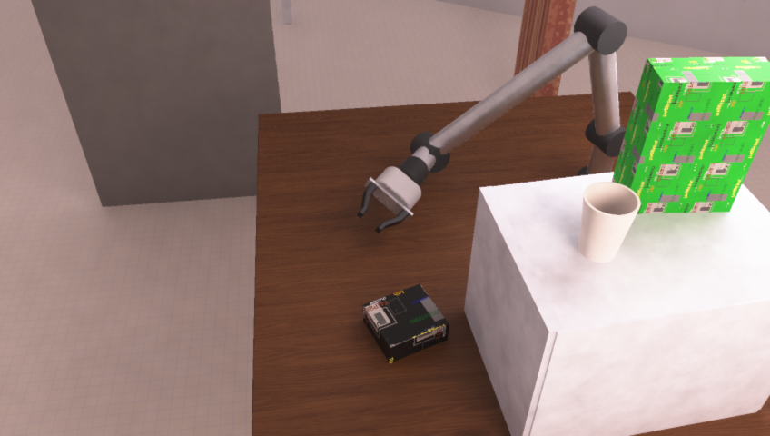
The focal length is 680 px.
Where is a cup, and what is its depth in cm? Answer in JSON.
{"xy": [603, 226], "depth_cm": 82.1}
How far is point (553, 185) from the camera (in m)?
0.986
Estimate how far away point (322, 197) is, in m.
1.378
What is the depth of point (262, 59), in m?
2.092
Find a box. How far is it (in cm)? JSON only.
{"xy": [405, 322], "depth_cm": 107.9}
